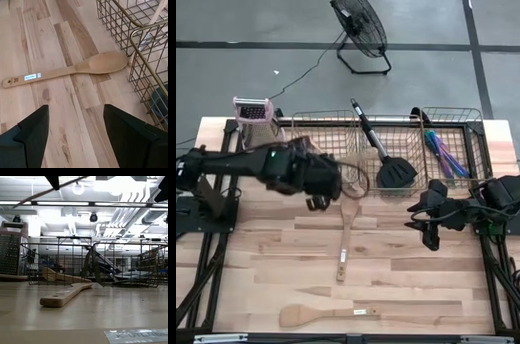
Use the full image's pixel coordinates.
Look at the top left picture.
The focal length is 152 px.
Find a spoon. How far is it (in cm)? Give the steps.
Position in the image: (66, 70)
Opposite edges: (2, 83), (128, 58)
Apparent size = sqrt((128 - 2)^2 + (83 - 58)^2) = 128 px
True size: about 31.4 cm
Depth = focal length * true size / apparent size = 152 * 31.4 / 128 = 37.3 cm
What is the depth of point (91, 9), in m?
0.47
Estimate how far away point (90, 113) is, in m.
0.31
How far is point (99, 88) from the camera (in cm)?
33.6
